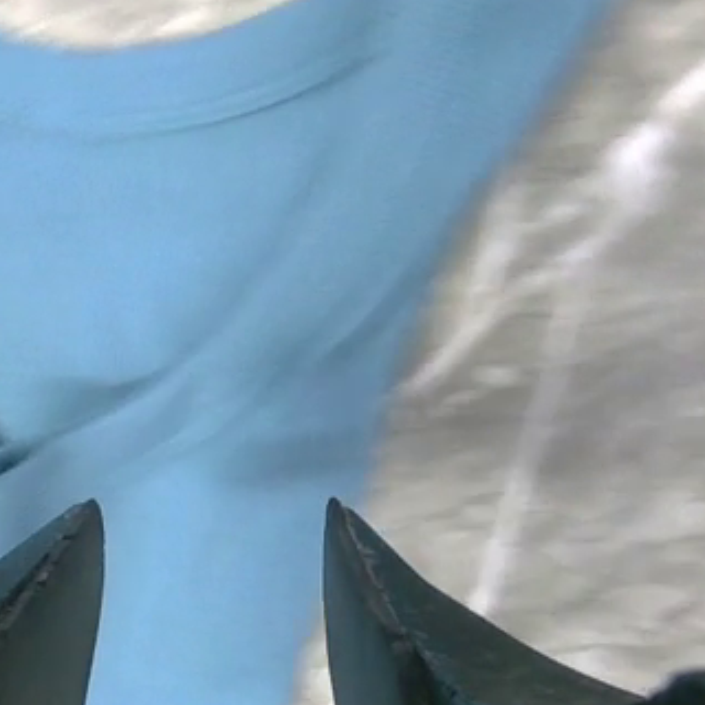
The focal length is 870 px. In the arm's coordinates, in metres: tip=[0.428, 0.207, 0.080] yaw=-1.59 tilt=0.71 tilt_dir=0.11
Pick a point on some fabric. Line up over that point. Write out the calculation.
Fabric: at (5, 280)
Going straight down, the gripper lands at: (251, 450)
Error right in the image ≈ -0.060 m
Error up in the image ≈ 0.042 m
Image right, in the arm's axes = (cos(yaw), sin(yaw)) = (cos(-1.59), sin(-1.59)) = (-0.019, -1.000)
Image up, in the arm's axes = (-sin(yaw), cos(yaw)) = (1.000, -0.019)
Move = error right × image right + error up × image up = -0.060 × (-0.019, -1.000) + 0.042 × (1.000, -0.019) = (0.043, 0.059) m
New position = tip + move = (0.428, 0.207) + (0.043, 0.059) = (0.471, 0.266) m
Distance to move = √(0.043² + 0.059²) = 0.073 m
Already lined up (within 0.02 m)? 0.073 ≥ 0.02, so no
